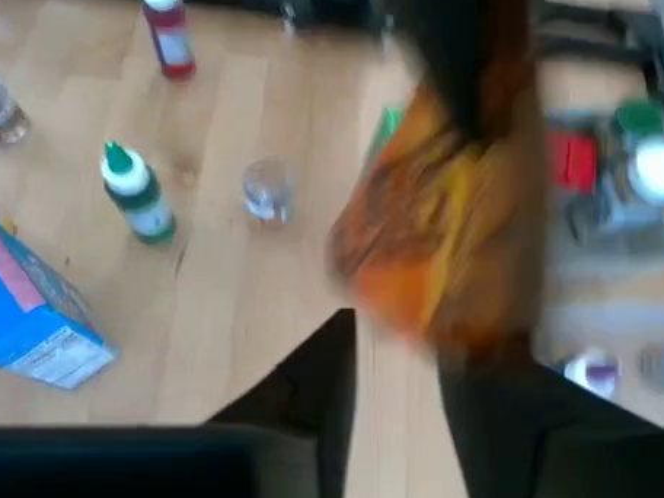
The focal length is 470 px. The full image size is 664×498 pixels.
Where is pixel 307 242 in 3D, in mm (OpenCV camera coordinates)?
(-21, -6, 417)

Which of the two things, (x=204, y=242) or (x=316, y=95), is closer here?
(x=204, y=242)

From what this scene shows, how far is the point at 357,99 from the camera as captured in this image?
483 millimetres

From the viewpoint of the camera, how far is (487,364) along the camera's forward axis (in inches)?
3.00

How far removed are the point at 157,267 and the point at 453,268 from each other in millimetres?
343

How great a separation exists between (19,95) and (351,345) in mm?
491

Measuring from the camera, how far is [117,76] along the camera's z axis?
0.47 metres

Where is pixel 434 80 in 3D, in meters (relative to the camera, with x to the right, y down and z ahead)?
(0.020, -0.032, 0.090)

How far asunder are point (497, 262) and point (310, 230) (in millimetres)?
338

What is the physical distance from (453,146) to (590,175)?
330 mm

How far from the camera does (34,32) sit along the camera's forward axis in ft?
1.57

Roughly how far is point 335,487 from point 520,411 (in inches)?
1.28

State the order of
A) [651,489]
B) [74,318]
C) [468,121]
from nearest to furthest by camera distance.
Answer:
[651,489]
[468,121]
[74,318]

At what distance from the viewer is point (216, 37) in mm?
497

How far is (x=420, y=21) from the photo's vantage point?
0.284ft

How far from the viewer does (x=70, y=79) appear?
460 mm

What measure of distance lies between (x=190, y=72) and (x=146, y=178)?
18.5cm

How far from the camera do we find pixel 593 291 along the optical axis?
42.1cm

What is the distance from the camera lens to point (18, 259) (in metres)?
0.27

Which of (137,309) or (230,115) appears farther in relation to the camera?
(230,115)

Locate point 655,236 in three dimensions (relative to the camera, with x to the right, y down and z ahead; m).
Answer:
(0.289, -0.011, 0.405)

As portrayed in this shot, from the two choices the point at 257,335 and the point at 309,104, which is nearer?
the point at 257,335

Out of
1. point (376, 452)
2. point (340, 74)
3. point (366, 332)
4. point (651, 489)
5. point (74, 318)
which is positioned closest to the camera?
point (651, 489)
